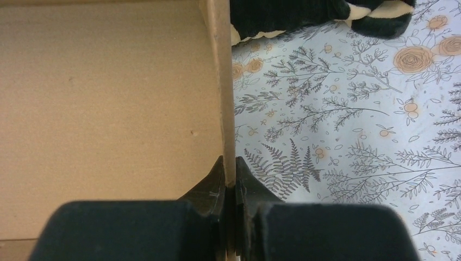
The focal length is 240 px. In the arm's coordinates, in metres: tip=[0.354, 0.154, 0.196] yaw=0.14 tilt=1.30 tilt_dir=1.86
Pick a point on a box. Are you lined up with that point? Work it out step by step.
Box: pixel (117, 103)
Going straight down, the gripper lands at: (303, 196)
Error right in the picture ≈ -0.054 m
Error up in the picture ≈ 0.033 m
Picture right, in the arm's axes = (cos(yaw), sin(yaw)) = (cos(0.14), sin(0.14)) = (0.990, 0.140)
Picture up, in the arm's axes = (-sin(yaw), cos(yaw)) = (-0.140, 0.990)
Move = error right * picture right + error up * picture up = -0.054 * (0.990, 0.140) + 0.033 * (-0.140, 0.990) = (-0.058, 0.025) m
Target = tip + move = (0.354, 0.154) + (-0.058, 0.025) = (0.296, 0.179) m
Distance to move = sqrt((-0.058)^2 + 0.025^2) = 0.063 m
Lined up (within 0.02 m)? 0.063 >= 0.02, so no
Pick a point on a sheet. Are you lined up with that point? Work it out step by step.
Sheet: pixel (348, 97)
Going straight down, the gripper lands at: (303, 196)
Error right in the picture ≈ 0.075 m
Error up in the picture ≈ 0.124 m
Picture right, in the arm's axes = (cos(yaw), sin(yaw)) = (cos(0.14), sin(0.14)) = (0.990, 0.140)
Picture up, in the arm's axes = (-sin(yaw), cos(yaw)) = (-0.140, 0.990)
Move = error right * picture right + error up * picture up = 0.075 * (0.990, 0.140) + 0.124 * (-0.140, 0.990) = (0.057, 0.133) m
Target = tip + move = (0.354, 0.154) + (0.057, 0.133) = (0.411, 0.287) m
Distance to move = sqrt(0.057^2 + 0.133^2) = 0.145 m
Lined up (within 0.02 m)? 0.145 >= 0.02, so no
